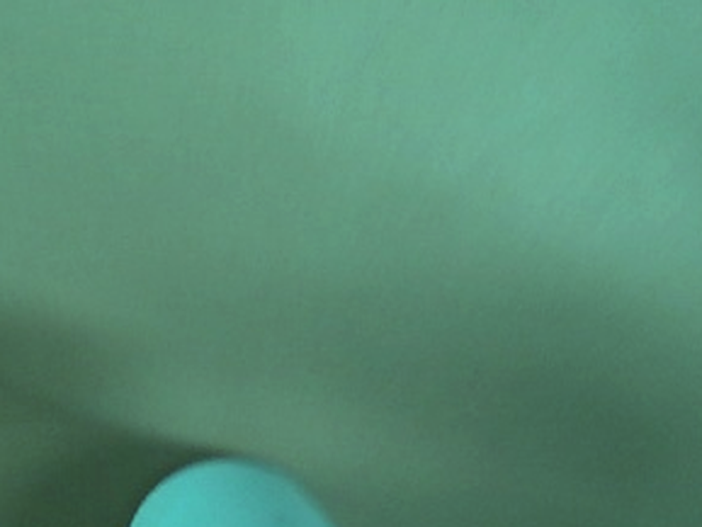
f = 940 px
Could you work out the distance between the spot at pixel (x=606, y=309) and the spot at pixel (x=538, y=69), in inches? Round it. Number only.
3
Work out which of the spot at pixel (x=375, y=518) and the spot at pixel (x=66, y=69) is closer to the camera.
spot at pixel (x=66, y=69)
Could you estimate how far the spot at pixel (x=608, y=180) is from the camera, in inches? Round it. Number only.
11
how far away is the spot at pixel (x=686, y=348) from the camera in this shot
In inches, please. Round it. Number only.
12
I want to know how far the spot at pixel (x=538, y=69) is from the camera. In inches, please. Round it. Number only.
11
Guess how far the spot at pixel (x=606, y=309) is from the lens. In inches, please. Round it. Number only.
11
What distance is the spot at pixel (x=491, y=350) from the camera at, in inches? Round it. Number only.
11
